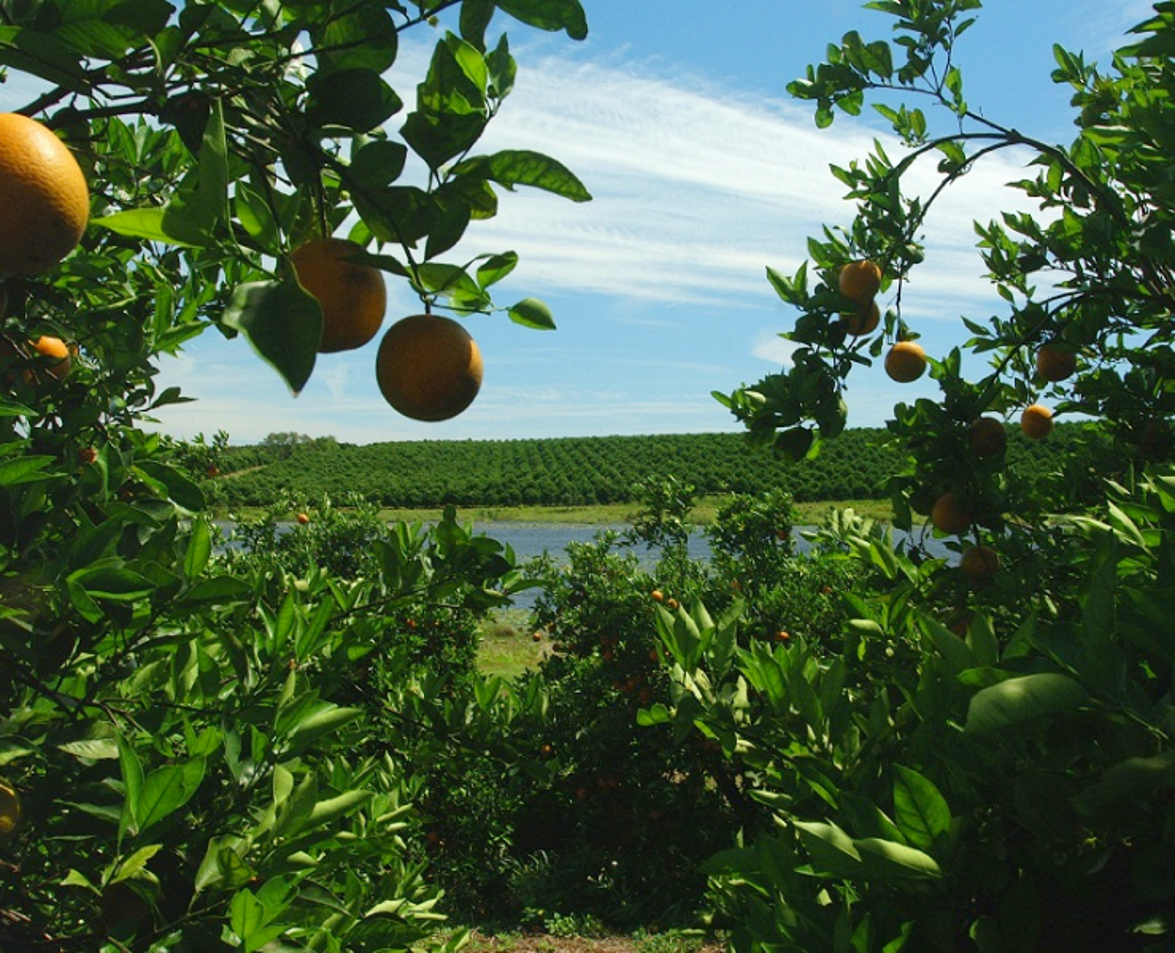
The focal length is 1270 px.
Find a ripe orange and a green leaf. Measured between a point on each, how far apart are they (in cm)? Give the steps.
Ripe orange: at (342, 293), depth ≈ 83.6 cm
Green leaf: at (526, 172), depth ≈ 83.6 cm
Offset across the image ≈ 14.5 cm
Depth offset = 83.6 - 83.6 = 0.0 cm
Straight-line distance = √(offset across the image² + depth offset²) = √(14.5² + 0.0²) = 14.5 cm
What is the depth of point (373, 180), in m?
0.832
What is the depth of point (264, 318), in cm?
80.1
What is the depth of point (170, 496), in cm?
96.3
